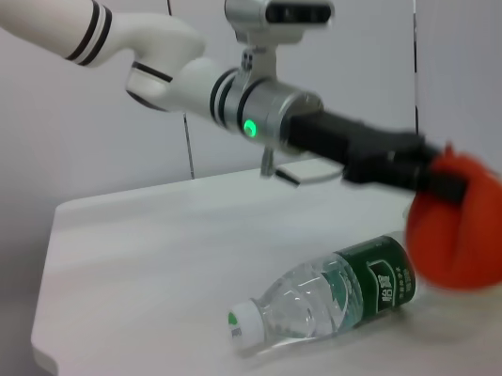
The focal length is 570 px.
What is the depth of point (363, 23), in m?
0.953
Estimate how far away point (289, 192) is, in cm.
81.7
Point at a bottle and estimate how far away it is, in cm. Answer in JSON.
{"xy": [341, 289], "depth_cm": 44.4}
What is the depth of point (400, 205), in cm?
73.4
